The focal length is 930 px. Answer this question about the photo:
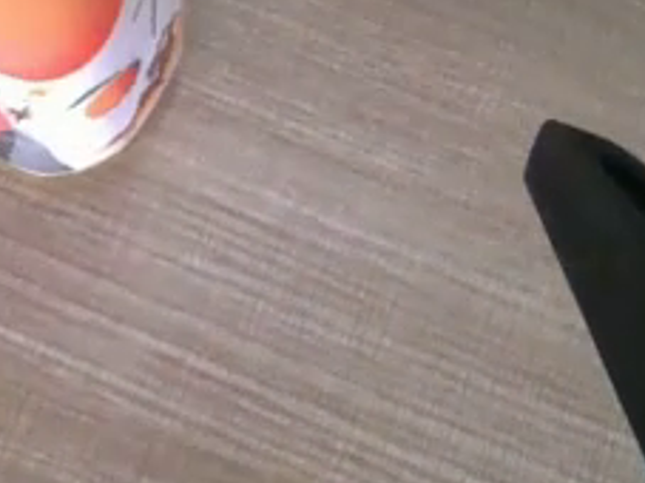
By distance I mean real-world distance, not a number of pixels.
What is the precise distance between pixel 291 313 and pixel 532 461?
72 millimetres

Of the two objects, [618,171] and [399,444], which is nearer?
[618,171]

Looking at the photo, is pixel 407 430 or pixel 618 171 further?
pixel 407 430

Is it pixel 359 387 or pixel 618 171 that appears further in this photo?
pixel 359 387

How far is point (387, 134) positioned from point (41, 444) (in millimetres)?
128

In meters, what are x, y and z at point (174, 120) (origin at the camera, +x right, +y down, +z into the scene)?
(-0.041, -0.034, 0.259)

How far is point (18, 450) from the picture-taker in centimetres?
23.2

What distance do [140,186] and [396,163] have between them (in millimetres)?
72

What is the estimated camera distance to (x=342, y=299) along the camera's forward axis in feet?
0.852

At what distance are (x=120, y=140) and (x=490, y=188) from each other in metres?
0.106

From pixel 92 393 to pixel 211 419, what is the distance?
32 mm

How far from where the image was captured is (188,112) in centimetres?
26.0

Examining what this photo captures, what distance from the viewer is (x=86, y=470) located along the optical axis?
0.235 m

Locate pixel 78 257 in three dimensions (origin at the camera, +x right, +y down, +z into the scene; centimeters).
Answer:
(-6.5, 0.4, 24.5)

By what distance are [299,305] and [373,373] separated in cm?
2.6

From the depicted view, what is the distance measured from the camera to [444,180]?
27.4 centimetres

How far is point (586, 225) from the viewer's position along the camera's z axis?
115 millimetres

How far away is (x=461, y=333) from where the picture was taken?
26.6cm

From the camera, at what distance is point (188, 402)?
24.5 cm

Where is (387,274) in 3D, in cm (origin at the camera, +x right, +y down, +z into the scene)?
(1.6, 0.9, 26.4)

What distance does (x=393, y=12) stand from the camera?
0.922 ft
